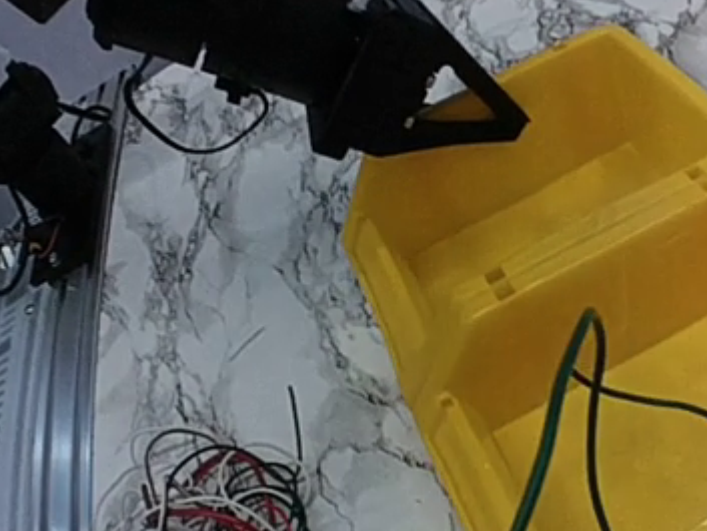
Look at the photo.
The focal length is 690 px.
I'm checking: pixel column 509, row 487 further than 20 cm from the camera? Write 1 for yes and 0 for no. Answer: 1
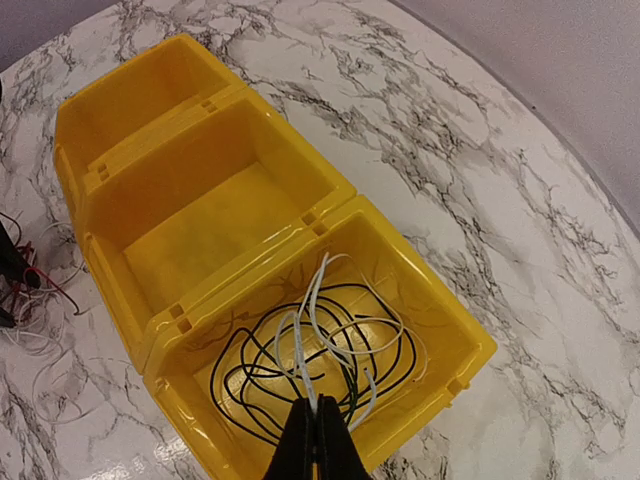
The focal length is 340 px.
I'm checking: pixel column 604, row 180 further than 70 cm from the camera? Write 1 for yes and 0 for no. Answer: 0
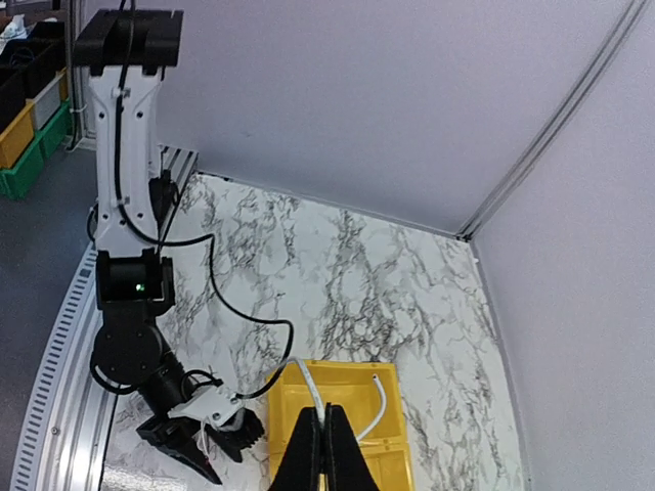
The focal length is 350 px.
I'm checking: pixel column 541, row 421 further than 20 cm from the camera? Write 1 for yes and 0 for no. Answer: 1
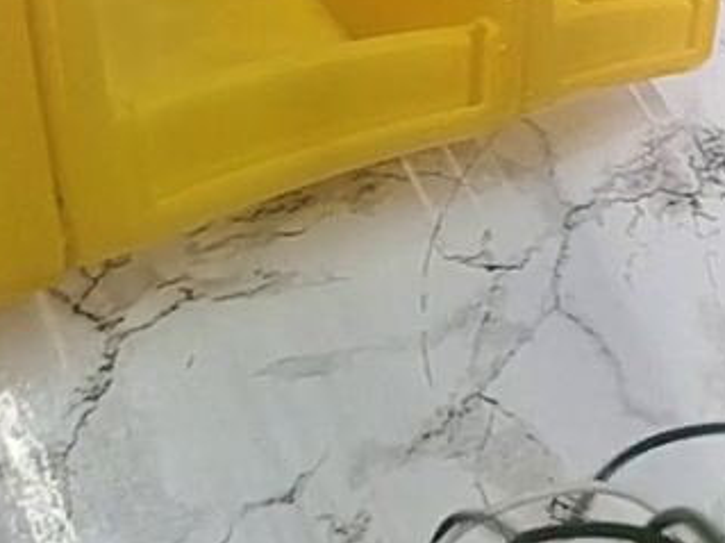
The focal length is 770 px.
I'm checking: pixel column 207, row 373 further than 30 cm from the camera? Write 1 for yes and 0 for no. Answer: 0
